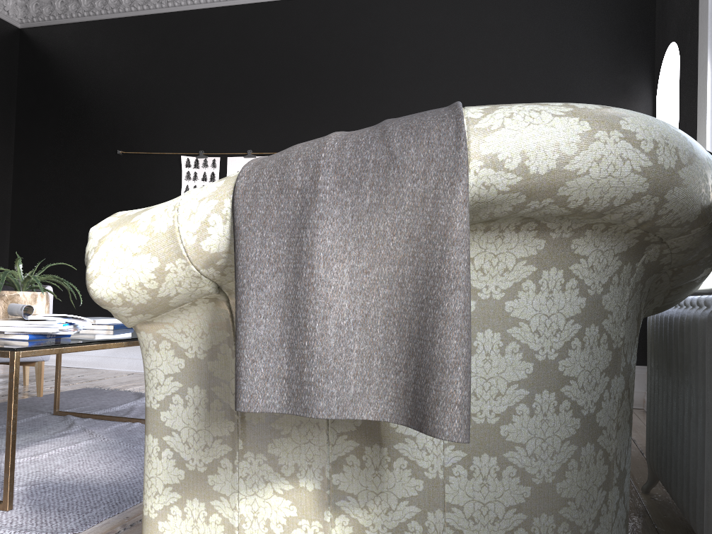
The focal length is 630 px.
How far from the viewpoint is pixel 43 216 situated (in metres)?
6.49

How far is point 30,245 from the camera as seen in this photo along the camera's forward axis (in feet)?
21.4

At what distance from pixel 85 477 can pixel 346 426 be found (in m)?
1.81

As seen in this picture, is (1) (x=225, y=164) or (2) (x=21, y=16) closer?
(1) (x=225, y=164)

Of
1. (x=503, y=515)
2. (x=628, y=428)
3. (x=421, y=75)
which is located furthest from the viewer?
(x=421, y=75)

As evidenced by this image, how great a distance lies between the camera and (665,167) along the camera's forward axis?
106cm

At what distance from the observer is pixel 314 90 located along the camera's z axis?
18.8 feet

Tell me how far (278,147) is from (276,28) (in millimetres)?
1115

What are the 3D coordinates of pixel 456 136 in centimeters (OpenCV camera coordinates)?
(16, -21, 100)

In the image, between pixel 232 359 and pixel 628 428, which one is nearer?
pixel 232 359

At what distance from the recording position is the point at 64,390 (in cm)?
479

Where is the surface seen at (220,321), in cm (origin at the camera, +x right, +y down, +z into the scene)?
(-28, 11, 128)

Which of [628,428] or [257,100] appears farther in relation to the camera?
[257,100]

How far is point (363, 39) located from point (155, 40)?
213 centimetres

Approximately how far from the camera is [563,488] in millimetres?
1213

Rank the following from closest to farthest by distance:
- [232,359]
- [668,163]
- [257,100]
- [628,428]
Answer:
[668,163] < [232,359] < [628,428] < [257,100]

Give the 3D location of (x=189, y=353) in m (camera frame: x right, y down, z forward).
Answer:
(-0.35, 0.18, 1.32)

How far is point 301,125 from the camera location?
5.75 meters

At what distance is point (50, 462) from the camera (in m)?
2.76

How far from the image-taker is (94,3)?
21.0 ft

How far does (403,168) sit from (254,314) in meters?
0.34

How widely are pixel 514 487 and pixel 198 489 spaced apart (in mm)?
649

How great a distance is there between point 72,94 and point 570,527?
6.63m
